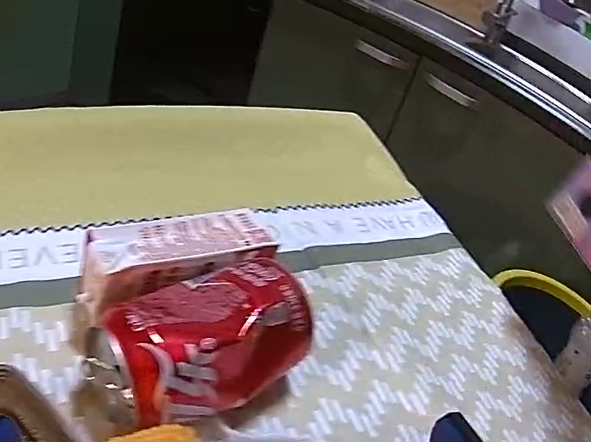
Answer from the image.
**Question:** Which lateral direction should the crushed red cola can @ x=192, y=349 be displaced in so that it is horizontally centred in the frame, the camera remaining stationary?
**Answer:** Right

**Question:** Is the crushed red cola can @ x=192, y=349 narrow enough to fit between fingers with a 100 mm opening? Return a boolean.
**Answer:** True

